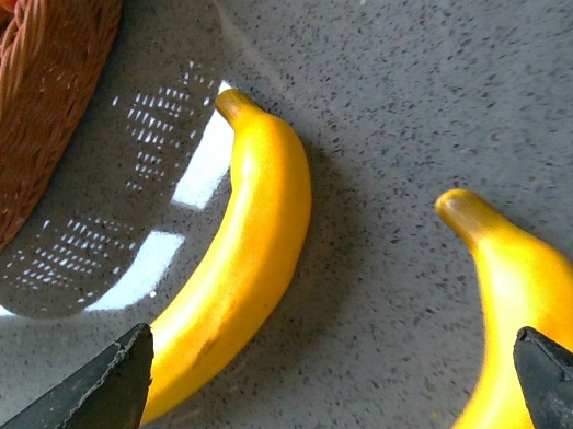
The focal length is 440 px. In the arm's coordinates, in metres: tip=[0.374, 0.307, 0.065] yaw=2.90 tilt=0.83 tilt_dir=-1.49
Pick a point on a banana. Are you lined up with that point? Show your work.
Banana: pixel (238, 283)
Going straight down, the gripper lands at: (388, 346)
Offset right in the picture ≈ -0.057 m
Offset up in the picture ≈ 0.024 m
Picture right, in the arm's axes = (cos(yaw), sin(yaw)) = (cos(2.90), sin(2.90)) = (-0.971, 0.239)
Picture up, in the arm's axes = (-sin(yaw), cos(yaw)) = (-0.239, -0.971)
Move = offset right × picture right + offset up × picture up = -0.057 × (-0.971, 0.239) + 0.024 × (-0.239, -0.971) = (0.050, -0.037) m
Target = tip + move = (0.374, 0.307) + (0.050, -0.037) = (0.424, 0.270) m
Length of the move = √(0.050² + (-0.037)²) = 0.062 m
Lined up (within 0.02 m)? 0.062 ≥ 0.02, so no
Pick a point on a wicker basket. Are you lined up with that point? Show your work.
Wicker basket: pixel (11, 141)
Going straight down, the gripper lands at: (388, 346)
Offset right in the picture ≈ -0.188 m
Offset up in the picture ≈ 0.102 m
Picture right, in the arm's axes = (cos(yaw), sin(yaw)) = (cos(2.90), sin(2.90)) = (-0.971, 0.239)
Picture up, in the arm's axes = (-sin(yaw), cos(yaw)) = (-0.239, -0.971)
Move = offset right × picture right + offset up × picture up = -0.188 × (-0.971, 0.239) + 0.102 × (-0.239, -0.971) = (0.158, -0.144) m
Target = tip + move = (0.374, 0.307) + (0.158, -0.144) = (0.532, 0.163) m
Length of the move = √(0.158² + (-0.144)²) = 0.214 m
Lined up (within 0.02 m)? 0.214 ≥ 0.02, so no
